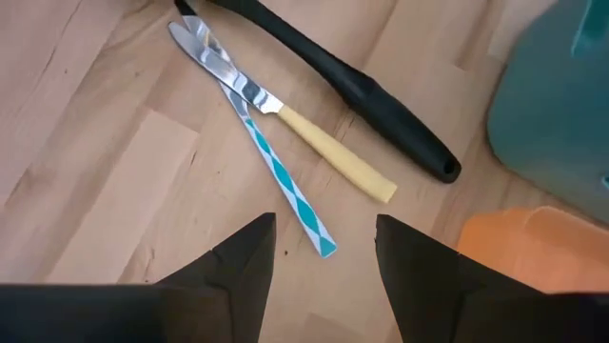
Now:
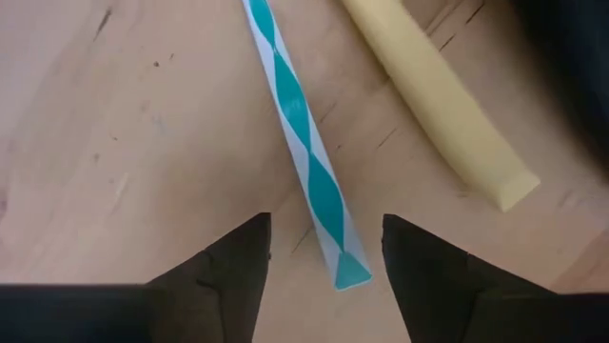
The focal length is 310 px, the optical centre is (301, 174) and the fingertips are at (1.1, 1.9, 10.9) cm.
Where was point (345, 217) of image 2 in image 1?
[318, 221]
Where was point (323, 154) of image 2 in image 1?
[302, 196]
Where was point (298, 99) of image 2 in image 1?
[286, 175]
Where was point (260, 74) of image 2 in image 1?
[265, 167]
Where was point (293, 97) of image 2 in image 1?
[283, 174]
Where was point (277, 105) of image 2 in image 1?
[277, 179]
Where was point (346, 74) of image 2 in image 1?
[304, 159]
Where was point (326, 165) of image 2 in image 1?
[304, 200]
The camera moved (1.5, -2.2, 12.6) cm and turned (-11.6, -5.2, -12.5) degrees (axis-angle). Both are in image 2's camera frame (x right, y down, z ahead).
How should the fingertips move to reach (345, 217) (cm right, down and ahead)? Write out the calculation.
Match in image 1: (318, 221)
Lens distortion: small
Without the rotation = (318, 221) rotated by (11.6, 5.2, 12.5) degrees = (342, 164)
Shift in y = 164 - 217 = -53 px
Pixels from centre = 164 - 174 = -10 px
Depth = (focal length * move down - pixels from centre * move ahead) / shift = (310 * (-2.2) - (-10) * 12.6) / (-53) = (-682 - (-126)) / (-53) = -556 / (-53) = 10.5 cm
Right of the camera = (x - centre x) * depth / focal length = (345 - 301) * 10.5 / 310 = 1.5 cm
Down from the camera = (y - centre y) * depth / focal length = (217 - 174) * 10.5 / 310 = 1.5 cm
Offset = (right, down, depth) - fingertips = (1.5, 1.5, 10.5) - (1.1, 1.9, 10.9) = (0.4, -0.4, -0.4) cm
If I closed now, would that point be between the fingertips? yes
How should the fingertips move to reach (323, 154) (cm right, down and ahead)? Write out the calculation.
Match in image 1: (302, 196)
Lens distortion: small
Without the rotation = (302, 196) rotated by (11.6, 5.2, 12.5) degrees = (332, 136)
Shift in y = 136 - 154 = -18 px
Pixels from centre = 136 - 174 = -38 px
Depth = (focal length * move down - pixels from centre * move ahead) / shift = (310 * (-2.2) - (-38) * 12.6) / (-18) = (-682 - (-478.8)) / (-18) = -203.2 / (-18) = 11.3 cm
Right of the camera = (x - centre x) * depth / focal length = (323 - 301) * 11.3 / 310 = 0.8 cm
Down from the camera = (y - centre y) * depth / focal length = (154 - 174) * 11.3 / 310 = -0.7 cm
Offset = (right, down, depth) - fingertips = (0.8, -0.7, 11.3) - (1.1, 1.9, 10.9) = (-0.3, -2.6, 0.4) cm
If I closed now, would that point be between the fingertips? no
